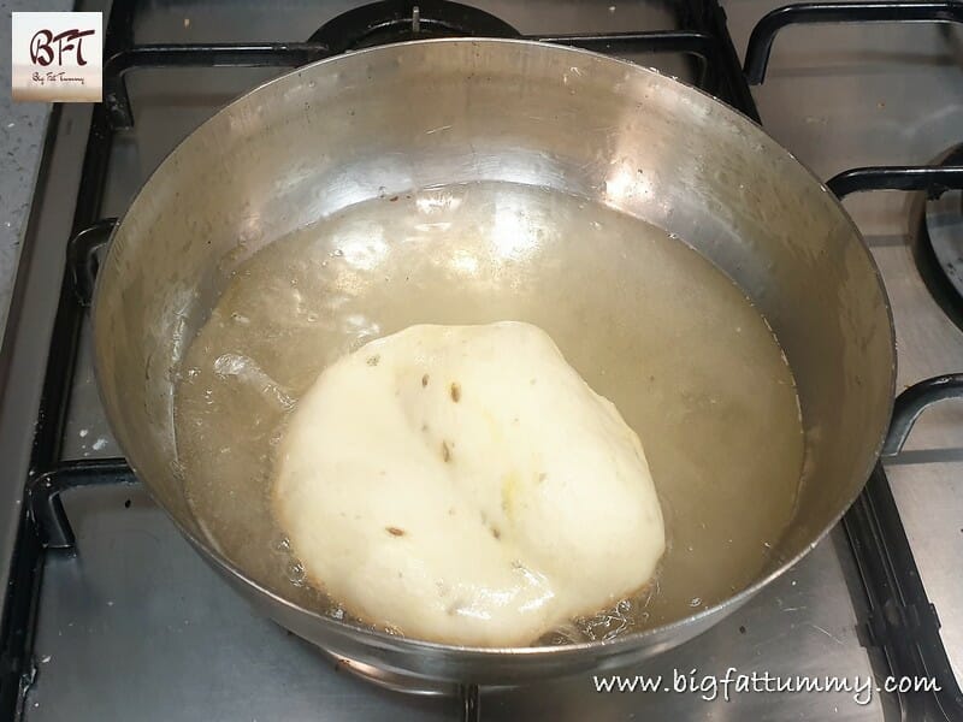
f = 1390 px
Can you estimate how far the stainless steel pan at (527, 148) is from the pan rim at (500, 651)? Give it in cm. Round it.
About 26 cm, straight-line.
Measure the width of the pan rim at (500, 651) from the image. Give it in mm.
It's about 220 mm across.
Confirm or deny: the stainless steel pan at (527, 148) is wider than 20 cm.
Yep.
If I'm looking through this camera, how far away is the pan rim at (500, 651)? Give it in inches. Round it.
Depth: 15 in.
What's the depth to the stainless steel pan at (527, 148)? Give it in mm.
579 mm, roughly.
